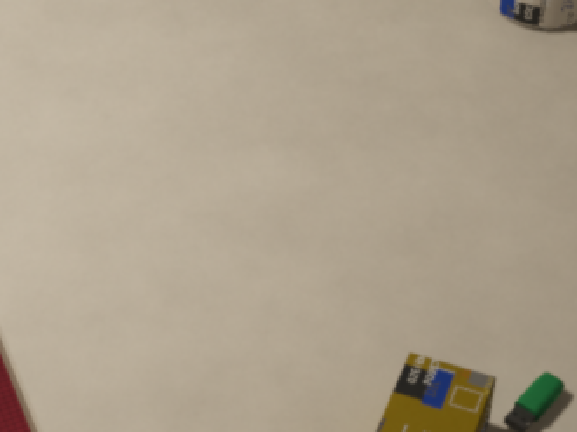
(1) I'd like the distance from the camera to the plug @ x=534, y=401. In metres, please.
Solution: 0.702
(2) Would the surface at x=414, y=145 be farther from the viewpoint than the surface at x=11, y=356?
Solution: Yes
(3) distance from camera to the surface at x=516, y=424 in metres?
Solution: 0.695
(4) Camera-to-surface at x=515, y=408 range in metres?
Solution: 0.702
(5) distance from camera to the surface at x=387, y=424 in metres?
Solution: 0.657
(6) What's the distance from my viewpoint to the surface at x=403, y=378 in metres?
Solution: 0.678
